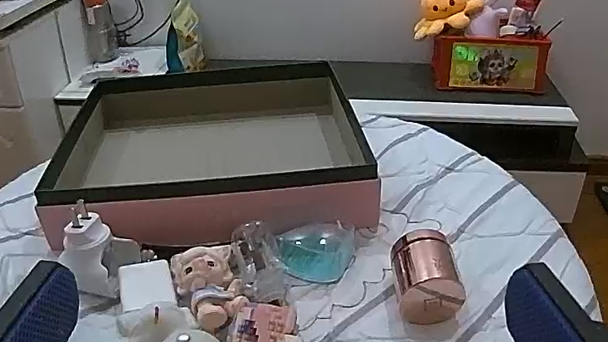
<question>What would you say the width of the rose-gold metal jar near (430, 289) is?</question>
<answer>41 mm</answer>
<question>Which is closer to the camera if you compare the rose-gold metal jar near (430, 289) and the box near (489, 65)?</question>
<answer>the rose-gold metal jar</answer>
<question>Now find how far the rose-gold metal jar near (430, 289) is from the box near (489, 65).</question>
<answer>1158 mm</answer>
